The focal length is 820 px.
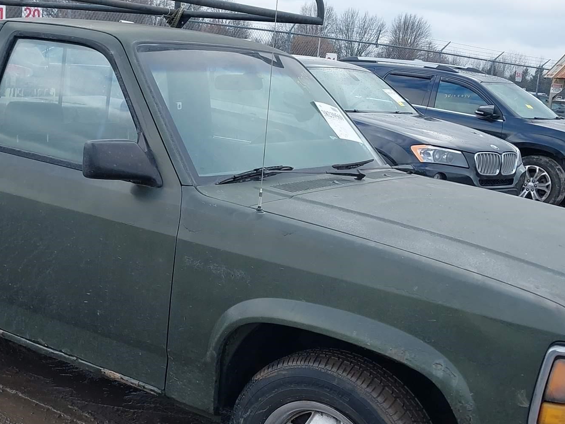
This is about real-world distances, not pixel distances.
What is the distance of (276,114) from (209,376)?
1408 millimetres

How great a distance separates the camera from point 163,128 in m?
3.40

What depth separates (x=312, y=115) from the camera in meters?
4.19

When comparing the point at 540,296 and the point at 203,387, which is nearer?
the point at 540,296

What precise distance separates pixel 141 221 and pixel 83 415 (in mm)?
1331

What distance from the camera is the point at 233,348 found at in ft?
10.4

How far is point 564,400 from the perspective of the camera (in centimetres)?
267

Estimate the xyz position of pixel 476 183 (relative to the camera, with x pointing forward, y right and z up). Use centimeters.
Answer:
(903, 202, 29)

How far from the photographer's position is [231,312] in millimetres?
3073

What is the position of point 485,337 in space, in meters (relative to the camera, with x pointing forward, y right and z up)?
(2.68, 0.64, -0.40)

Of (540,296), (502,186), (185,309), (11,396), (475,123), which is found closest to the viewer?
(540,296)

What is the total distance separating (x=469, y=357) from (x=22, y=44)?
2.52 metres

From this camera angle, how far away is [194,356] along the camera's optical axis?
10.5ft

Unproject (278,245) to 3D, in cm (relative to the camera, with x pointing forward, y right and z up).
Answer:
(303, -2, -12)

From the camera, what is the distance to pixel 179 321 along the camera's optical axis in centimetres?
322

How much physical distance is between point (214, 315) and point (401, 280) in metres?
0.74

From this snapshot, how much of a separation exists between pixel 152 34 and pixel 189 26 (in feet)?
10.2

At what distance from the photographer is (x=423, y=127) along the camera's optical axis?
9490 millimetres

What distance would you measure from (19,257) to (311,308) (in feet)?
4.79

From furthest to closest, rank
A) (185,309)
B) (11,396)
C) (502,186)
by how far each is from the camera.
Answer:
(502,186), (11,396), (185,309)

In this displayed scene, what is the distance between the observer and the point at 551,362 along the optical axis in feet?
8.66

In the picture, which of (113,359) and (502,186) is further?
(502,186)

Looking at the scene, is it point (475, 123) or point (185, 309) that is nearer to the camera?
point (185, 309)
